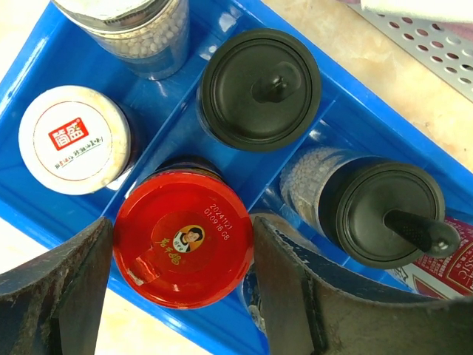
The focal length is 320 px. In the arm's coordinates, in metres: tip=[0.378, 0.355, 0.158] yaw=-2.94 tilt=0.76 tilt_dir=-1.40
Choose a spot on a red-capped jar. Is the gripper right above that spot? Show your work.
Red-capped jar: pixel (182, 225)
Where the gripper would land: (184, 223)
Offset right in the picture ≈ 0.000 m
Offset up in the picture ≈ 0.001 m
Picture right, in the arm's axes = (cos(yaw), sin(yaw)) = (cos(-2.94), sin(-2.94)) = (-0.980, -0.200)
Picture up, in the arm's axes = (-sin(yaw), cos(yaw)) = (0.200, -0.980)
Move = offset right × picture right + offset up × picture up = 0.000 × (-0.980, -0.200) + 0.001 × (0.200, -0.980) = (0.000, -0.001) m
Goal = tip + move = (0.378, 0.355) + (0.000, -0.001) = (0.378, 0.354) m
Distance to move = √(0.000² + (-0.001)²) = 0.001 m
Lined up (within 0.02 m)? 0.001 < 0.02, so yes
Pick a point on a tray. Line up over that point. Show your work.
Tray: pixel (60, 58)
Where the gripper would land: (184, 223)
Offset right in the picture ≈ -0.078 m
Offset up in the picture ≈ 0.092 m
Picture right, in the arm's axes = (cos(yaw), sin(yaw)) = (cos(-2.94), sin(-2.94)) = (-0.980, -0.200)
Picture up, in the arm's axes = (-sin(yaw), cos(yaw)) = (0.200, -0.980)
Move = offset right × picture right + offset up × picture up = -0.078 × (-0.980, -0.200) + 0.092 × (0.200, -0.980) = (0.095, -0.075) m
Goal = tip + move = (0.378, 0.355) + (0.095, -0.075) = (0.473, 0.280) m
Distance to move = √(0.095² + (-0.075)²) = 0.121 m
Lined up before the move (within 0.02 m)? 0.121 ≥ 0.02, so no
